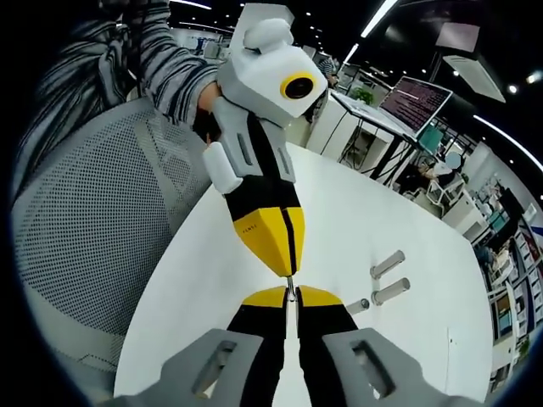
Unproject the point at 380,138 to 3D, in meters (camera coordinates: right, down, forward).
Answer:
(1.087, -0.762, 1.668)

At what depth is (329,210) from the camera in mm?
337

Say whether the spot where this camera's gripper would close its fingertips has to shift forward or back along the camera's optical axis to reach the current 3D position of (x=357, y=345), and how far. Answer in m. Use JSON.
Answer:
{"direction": "back", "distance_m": 0.079}

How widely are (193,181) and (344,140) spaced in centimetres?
193.1

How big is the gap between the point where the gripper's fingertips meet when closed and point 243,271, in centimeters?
10.0

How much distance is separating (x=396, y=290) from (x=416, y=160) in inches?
92.51

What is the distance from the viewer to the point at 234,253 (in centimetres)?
22.2

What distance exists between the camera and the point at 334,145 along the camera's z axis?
6.157 ft

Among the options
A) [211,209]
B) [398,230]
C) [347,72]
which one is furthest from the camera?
[347,72]

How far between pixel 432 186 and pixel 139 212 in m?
2.604

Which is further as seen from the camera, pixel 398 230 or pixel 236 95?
pixel 398 230

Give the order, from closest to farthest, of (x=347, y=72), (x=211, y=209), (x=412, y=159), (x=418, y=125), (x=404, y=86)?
(x=211, y=209) < (x=418, y=125) < (x=404, y=86) < (x=412, y=159) < (x=347, y=72)

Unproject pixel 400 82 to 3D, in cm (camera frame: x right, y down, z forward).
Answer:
(52.8, -56.0, 52.3)

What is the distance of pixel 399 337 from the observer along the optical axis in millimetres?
185

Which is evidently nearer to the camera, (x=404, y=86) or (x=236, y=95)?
(x=236, y=95)

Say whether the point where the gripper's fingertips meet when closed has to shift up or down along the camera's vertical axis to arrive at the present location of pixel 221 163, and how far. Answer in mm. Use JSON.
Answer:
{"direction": "up", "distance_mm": 88}

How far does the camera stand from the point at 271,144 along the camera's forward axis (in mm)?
143

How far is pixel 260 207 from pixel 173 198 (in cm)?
20.2

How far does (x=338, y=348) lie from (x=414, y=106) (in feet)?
2.384

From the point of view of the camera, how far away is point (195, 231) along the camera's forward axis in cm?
22.3

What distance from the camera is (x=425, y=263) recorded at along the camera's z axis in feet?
1.060

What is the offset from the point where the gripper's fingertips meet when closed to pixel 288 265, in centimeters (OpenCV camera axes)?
(0.0, -2.5, -1.6)

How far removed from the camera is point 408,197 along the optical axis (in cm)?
196.2

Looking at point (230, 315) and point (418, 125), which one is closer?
point (230, 315)

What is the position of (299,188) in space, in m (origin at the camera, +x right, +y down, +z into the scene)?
(0.035, -0.037, 0.354)

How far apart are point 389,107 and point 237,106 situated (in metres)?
0.751

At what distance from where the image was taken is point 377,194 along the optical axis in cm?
44.8
